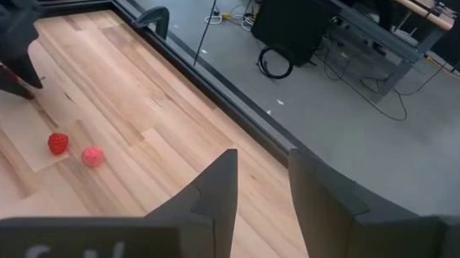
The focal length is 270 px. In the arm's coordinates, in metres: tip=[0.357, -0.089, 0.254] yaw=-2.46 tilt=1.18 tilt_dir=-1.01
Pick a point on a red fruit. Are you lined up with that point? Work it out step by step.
Red fruit: pixel (58, 139)
Going straight down, the gripper lands: below the picture
Error right in the picture ~ -0.185 m
Error up in the picture ~ 0.156 m
Picture right, in the arm's axes = (cos(yaw), sin(yaw)) = (cos(-2.46), sin(-2.46)) = (-0.777, -0.630)
Picture up, in the arm's axes = (-sin(yaw), cos(yaw)) = (0.630, -0.777)
Move = error right * picture right + error up * picture up = -0.185 * (-0.777, -0.630) + 0.156 * (0.630, -0.777) = (0.242, -0.005) m
Target = tip + move = (0.357, -0.089) + (0.242, -0.005) = (0.599, -0.094) m
Distance to move = sqrt(0.242**2 + (-0.005)**2) = 0.242 m
Lined up (within 0.02 m)? 0.242 >= 0.02, so no
